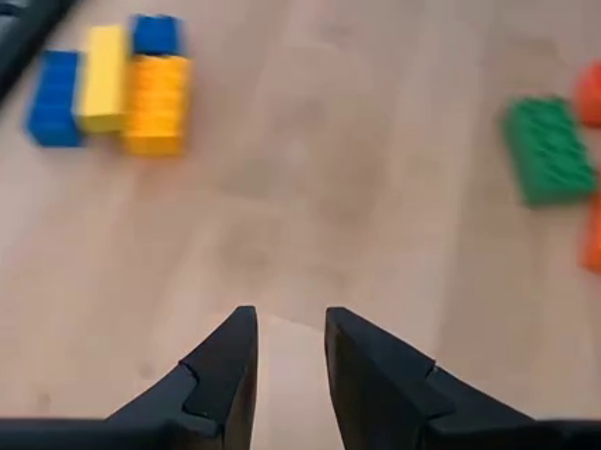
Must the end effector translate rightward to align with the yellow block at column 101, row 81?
No.
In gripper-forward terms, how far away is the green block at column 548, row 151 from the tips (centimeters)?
15.7 cm.
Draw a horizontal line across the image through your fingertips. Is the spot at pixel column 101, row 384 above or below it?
Below.
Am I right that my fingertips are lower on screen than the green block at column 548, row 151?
Yes.
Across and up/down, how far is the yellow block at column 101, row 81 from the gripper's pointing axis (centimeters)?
Left: 9.7 cm / up: 6.1 cm.
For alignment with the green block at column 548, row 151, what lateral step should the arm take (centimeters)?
Right: 15.4 cm.
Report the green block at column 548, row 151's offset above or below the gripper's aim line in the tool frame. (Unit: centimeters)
Up: 2.5 cm.
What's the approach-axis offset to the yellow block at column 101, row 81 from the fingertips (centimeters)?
18.3 cm.
